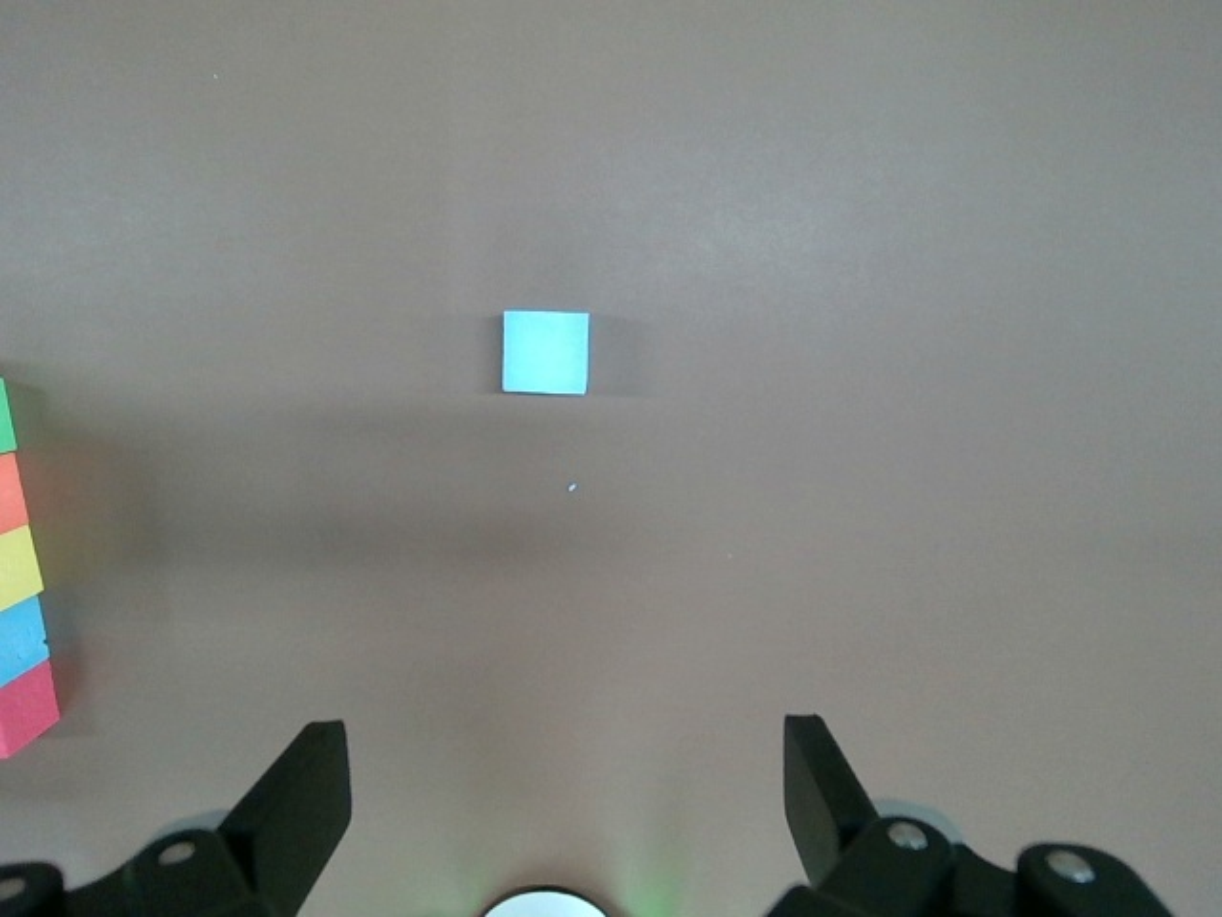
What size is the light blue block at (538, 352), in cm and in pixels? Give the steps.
True size ≈ 5.9 cm
Edge pixels: (505, 351), (587, 354)
Size in pixels = √((587 − 505)² + (354 − 351)²) = 82 px
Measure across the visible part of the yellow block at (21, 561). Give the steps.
True size ≈ 6.0 cm
Edge pixels: (21, 528), (21, 600)
Size in pixels = 600 − 528 = 72 px
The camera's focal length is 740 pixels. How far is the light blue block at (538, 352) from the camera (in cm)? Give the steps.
Depth = focal length × true size / size in pixels = 740 × 5.9 / 82 = 53.2 cm
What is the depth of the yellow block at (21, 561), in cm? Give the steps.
Depth = focal length × true size / size in pixels = 740 × 6.0 / 72 = 61.7 cm
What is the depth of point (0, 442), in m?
0.585
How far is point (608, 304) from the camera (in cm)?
58.6
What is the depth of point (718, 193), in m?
0.570
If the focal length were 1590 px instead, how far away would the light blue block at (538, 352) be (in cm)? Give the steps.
Depth = focal length × true size / size in pixels = 1590 × 5.9 / 82 = 114.4 cm
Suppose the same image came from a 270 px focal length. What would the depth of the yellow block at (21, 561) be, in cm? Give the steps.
Depth = focal length × true size / size in pixels = 270 × 6.0 / 72 = 22.5 cm
